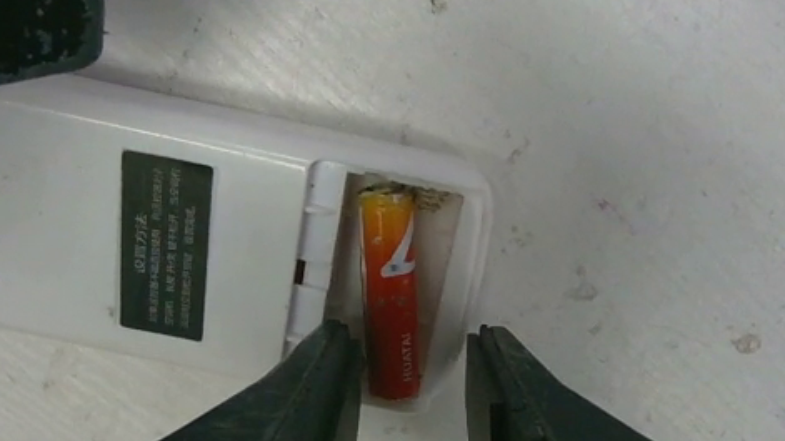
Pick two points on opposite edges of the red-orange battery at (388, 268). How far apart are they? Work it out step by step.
Real size ~ 4.3 cm
Edges: (386, 185), (393, 398)
Size in pixels = sqrt((393 - 386)**2 + (398 - 185)**2) = 213 px
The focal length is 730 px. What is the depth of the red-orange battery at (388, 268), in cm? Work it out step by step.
Depth = focal length * real size / size in pixels = 730 * 4.3 / 213 = 14.7 cm
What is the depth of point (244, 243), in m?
0.14
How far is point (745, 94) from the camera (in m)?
0.14
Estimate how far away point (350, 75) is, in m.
0.14
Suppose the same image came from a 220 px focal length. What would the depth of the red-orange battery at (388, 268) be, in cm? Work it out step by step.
Depth = focal length * real size / size in pixels = 220 * 4.3 / 213 = 4.4 cm
